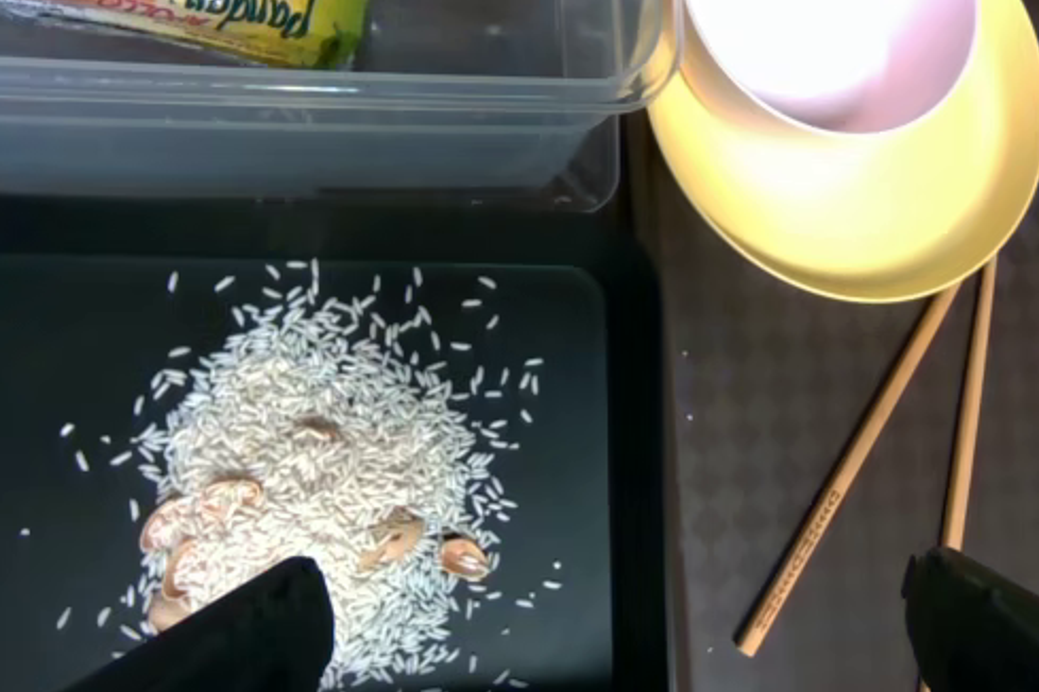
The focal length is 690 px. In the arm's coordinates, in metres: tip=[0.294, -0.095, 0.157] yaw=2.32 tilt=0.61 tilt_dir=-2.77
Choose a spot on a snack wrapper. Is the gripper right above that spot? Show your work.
Snack wrapper: pixel (264, 11)
Going straight down, the gripper lands at: (498, 482)
Error right in the image ≈ -0.086 m
Error up in the image ≈ 0.160 m
Image right, in the arm's axes = (cos(yaw), sin(yaw)) = (cos(2.32), sin(2.32)) = (-0.681, 0.732)
Image up, in the arm's axes = (-sin(yaw), cos(yaw)) = (-0.732, -0.681)
Move = error right × image right + error up × image up = -0.086 × (-0.681, 0.732) + 0.160 × (-0.732, -0.681) = (-0.059, -0.172) m
New position = tip + move = (0.294, -0.095) + (-0.059, -0.172) = (0.235, -0.267) m
Distance to move = √((-0.059)² + (-0.172)²) = 0.182 m
Lined up (within 0.02 m)? 0.182 ≥ 0.02, so no
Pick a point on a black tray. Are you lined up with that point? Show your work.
Black tray: pixel (58, 321)
Going straight down, the gripper lands at: (498, 482)
Error right in the image ≈ -0.146 m
Error up in the image ≈ 0.053 m
Image right, in the arm's axes = (cos(yaw), sin(yaw)) = (cos(2.32), sin(2.32)) = (-0.681, 0.732)
Image up, in the arm's axes = (-sin(yaw), cos(yaw)) = (-0.732, -0.681)
Move = error right × image right + error up × image up = -0.146 × (-0.681, 0.732) + 0.053 × (-0.732, -0.681) = (0.061, -0.143) m
New position = tip + move = (0.294, -0.095) + (0.061, -0.143) = (0.355, -0.238) m
Distance to move = √(0.061² + (-0.143)²) = 0.155 m
Lined up (within 0.02 m)? 0.155 ≥ 0.02, so no
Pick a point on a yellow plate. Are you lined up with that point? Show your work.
Yellow plate: pixel (870, 215)
Going straight down, the gripper lands at: (498, 482)
Error right in the image ≈ 0.152 m
Error up in the image ≈ 0.112 m
Image right, in the arm's axes = (cos(yaw), sin(yaw)) = (cos(2.32), sin(2.32)) = (-0.681, 0.732)
Image up, in the arm's axes = (-sin(yaw), cos(yaw)) = (-0.732, -0.681)
Move = error right × image right + error up × image up = 0.152 × (-0.681, 0.732) + 0.112 × (-0.732, -0.681) = (-0.185, 0.035) m
New position = tip + move = (0.294, -0.095) + (-0.185, 0.035) = (0.109, -0.060) m
Distance to move = √((-0.185)² + 0.035²) = 0.188 m
Lined up (within 0.02 m)? 0.188 ≥ 0.02, so no
